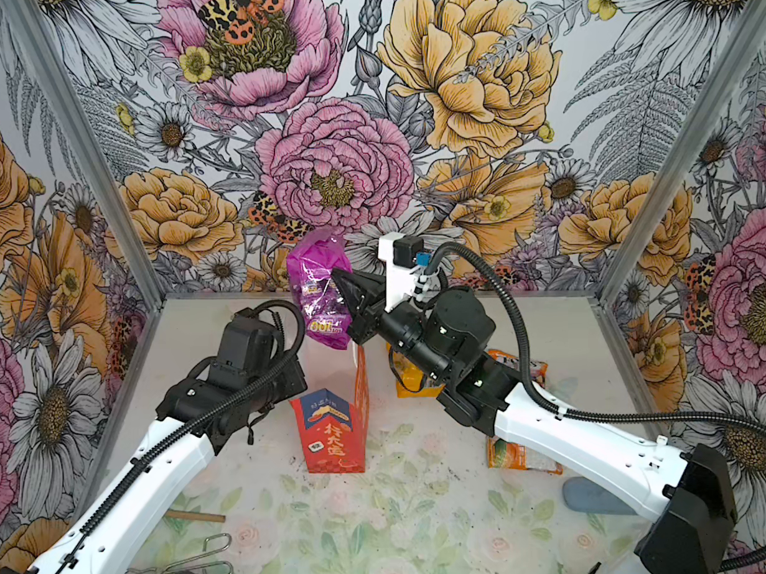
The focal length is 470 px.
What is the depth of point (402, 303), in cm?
60.2
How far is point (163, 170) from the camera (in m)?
1.00
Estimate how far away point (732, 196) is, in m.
0.86
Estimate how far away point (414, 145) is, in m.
0.97
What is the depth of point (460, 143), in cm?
96.7
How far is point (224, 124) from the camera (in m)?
0.94
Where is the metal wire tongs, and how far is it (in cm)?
(170, 568), 81.4 cm
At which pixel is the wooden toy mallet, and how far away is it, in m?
(172, 514), 0.863 m
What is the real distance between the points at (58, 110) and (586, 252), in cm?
117.8
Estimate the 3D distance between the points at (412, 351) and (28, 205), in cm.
70.7
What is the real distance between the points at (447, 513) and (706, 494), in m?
0.47
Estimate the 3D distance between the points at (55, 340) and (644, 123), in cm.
120.5
